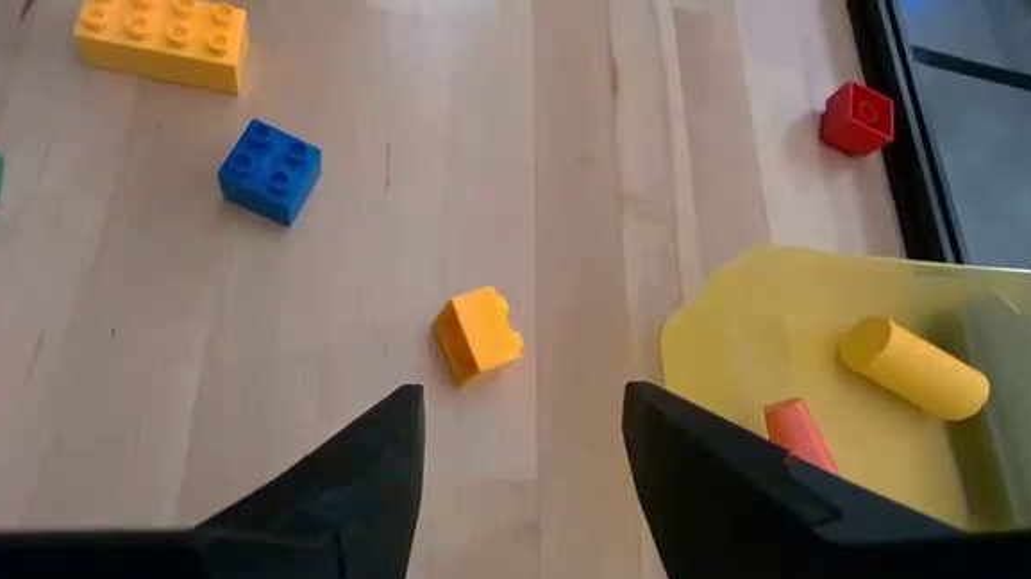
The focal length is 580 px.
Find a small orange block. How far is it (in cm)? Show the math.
Pixel: (479, 335)
Opposite edges: (461, 295), (491, 370)
Size in the image = √((491 − 461)² + (370 − 295)²) = 81 px
Actual size ≈ 3.2 cm
Distance from the camera = focal length × actual size ÷ size in the image = 580 × 3.2 ÷ 81 = 22.9 cm
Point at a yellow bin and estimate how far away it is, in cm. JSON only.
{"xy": [824, 340], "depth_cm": 30.8}
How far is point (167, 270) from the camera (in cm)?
23.5
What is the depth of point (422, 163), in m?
0.28
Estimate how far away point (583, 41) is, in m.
0.33
